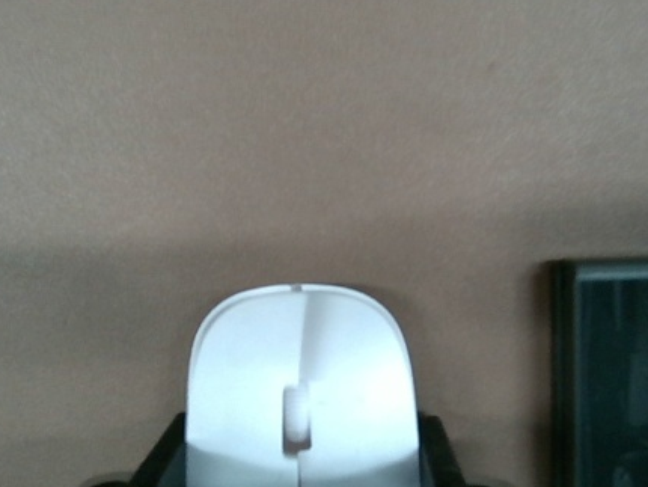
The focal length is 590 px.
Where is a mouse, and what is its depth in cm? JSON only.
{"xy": [305, 481], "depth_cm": 13.4}
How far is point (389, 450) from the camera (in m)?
0.136
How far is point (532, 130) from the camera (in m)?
0.148
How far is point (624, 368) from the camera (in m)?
0.141
